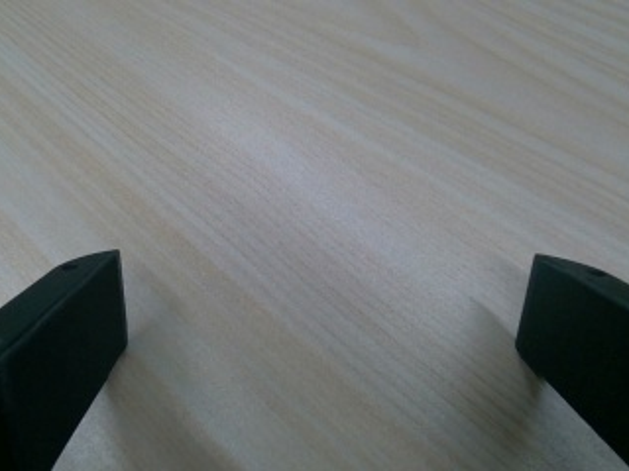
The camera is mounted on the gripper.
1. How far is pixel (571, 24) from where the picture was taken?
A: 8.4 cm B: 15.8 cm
B
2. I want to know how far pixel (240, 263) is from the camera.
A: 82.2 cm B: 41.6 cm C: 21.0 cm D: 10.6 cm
D
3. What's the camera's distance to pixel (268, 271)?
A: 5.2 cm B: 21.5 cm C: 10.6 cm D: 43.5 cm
C
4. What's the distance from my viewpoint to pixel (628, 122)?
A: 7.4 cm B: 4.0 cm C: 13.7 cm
C
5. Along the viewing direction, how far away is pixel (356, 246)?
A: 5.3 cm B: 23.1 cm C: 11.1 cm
C
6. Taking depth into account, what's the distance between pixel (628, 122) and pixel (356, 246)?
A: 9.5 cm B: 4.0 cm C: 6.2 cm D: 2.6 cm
A
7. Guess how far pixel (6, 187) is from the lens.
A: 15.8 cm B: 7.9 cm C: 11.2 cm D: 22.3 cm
C
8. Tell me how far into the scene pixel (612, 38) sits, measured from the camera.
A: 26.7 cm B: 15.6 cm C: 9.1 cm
B
